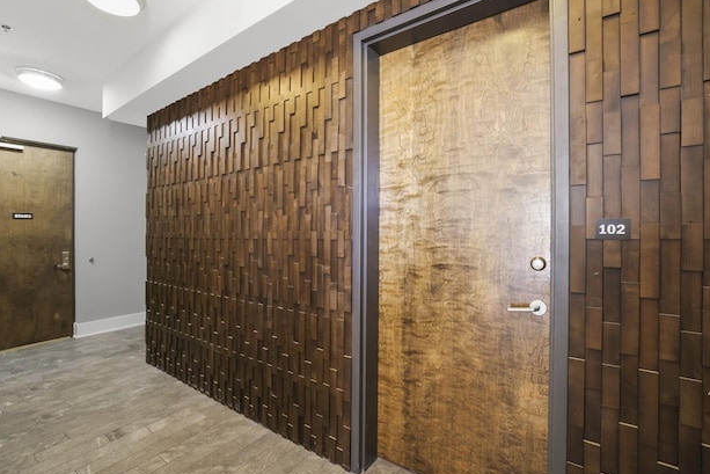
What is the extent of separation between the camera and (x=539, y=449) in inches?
57.8

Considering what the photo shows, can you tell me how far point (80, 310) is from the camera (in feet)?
13.7

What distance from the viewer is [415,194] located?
1.80 metres

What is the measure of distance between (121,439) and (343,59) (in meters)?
2.83

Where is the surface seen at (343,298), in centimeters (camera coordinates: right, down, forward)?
(-7, 36, 187)

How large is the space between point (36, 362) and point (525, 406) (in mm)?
4599

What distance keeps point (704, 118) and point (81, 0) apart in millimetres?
3559

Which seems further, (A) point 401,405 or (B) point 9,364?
(B) point 9,364

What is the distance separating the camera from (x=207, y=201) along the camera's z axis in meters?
2.73

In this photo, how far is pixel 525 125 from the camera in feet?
4.90

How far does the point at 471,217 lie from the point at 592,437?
991 mm

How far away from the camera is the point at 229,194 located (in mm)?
2542

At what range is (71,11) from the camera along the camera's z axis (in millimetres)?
2345

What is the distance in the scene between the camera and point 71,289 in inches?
162

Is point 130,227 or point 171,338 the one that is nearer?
point 171,338

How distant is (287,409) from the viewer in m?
2.16

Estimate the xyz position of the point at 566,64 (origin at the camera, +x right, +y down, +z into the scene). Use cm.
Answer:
(80, -65, 121)

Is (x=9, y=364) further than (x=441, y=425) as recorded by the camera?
Yes

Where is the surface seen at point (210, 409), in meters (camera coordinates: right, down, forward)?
(-1.15, 1.37, 2.51)

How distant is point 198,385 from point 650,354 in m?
3.09

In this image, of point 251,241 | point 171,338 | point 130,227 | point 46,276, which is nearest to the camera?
point 251,241

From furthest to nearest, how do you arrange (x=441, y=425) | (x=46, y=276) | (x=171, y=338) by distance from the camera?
(x=46, y=276) → (x=171, y=338) → (x=441, y=425)

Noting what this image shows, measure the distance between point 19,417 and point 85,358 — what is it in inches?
47.9
